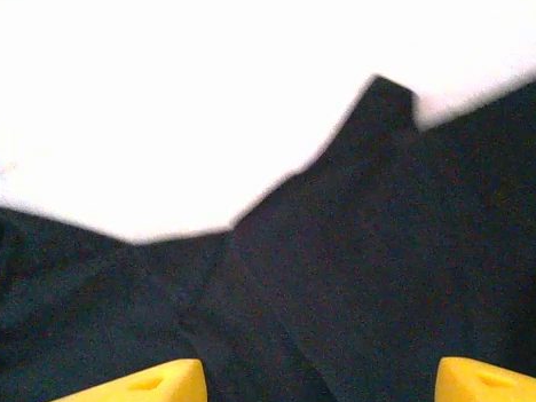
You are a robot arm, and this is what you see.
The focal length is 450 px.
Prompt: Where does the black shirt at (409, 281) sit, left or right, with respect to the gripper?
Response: right

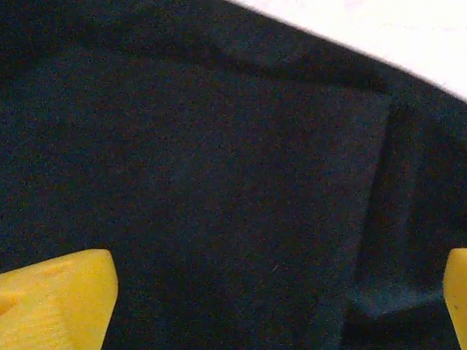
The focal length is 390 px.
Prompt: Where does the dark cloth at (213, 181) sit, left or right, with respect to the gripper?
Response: left

